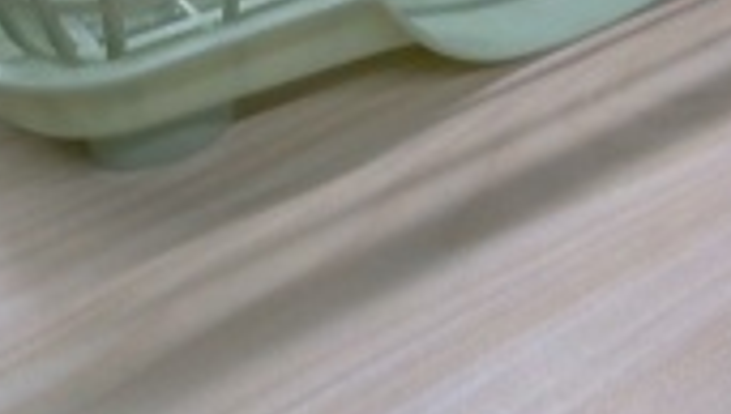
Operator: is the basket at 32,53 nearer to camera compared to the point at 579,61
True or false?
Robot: True.
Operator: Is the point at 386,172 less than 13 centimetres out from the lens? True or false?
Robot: False.
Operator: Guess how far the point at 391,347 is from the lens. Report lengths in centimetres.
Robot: 22.0 centimetres or so.
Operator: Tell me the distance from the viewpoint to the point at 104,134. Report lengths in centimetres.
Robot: About 23.4 centimetres.
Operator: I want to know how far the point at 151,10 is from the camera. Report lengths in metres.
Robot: Close to 0.217 metres.
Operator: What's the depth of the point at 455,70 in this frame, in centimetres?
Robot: 29.3 centimetres from the camera.
